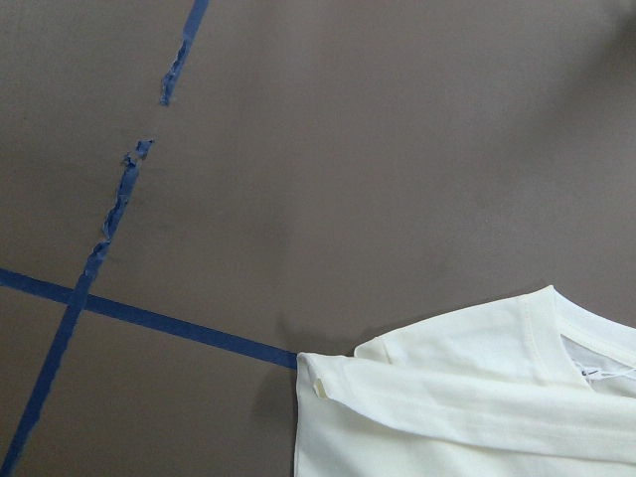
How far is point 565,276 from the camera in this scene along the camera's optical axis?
0.335 meters

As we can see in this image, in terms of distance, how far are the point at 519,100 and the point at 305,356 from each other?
25.7 cm

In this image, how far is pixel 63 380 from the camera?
10.92 inches

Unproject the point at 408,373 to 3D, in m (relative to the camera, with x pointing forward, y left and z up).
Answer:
(0.301, -0.059, -0.086)

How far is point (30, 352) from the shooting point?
27.9cm

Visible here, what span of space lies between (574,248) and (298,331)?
0.697 ft

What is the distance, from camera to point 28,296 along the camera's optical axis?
0.938 ft

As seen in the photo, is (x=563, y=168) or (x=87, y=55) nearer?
(x=87, y=55)

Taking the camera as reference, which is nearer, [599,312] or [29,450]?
[29,450]

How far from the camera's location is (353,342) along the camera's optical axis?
30.5 cm

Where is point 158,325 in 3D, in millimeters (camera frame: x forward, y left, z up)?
(291, 101, -53)

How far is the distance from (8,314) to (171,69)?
195 millimetres

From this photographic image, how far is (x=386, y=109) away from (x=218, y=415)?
0.243 m

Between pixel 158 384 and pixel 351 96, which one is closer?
pixel 158 384

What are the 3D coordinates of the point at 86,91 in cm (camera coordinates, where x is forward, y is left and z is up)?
(32.1, 16.1, 10.4)

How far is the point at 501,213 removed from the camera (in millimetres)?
339

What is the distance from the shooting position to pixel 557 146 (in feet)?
1.175

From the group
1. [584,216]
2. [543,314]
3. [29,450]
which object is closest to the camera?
[29,450]

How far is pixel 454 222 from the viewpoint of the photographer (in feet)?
1.092

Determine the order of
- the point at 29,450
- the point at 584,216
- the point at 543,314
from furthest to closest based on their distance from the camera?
the point at 584,216 > the point at 543,314 > the point at 29,450

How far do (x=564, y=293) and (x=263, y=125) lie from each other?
0.812 ft

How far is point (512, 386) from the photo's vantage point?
1.008 ft

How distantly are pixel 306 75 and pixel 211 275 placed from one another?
164 millimetres
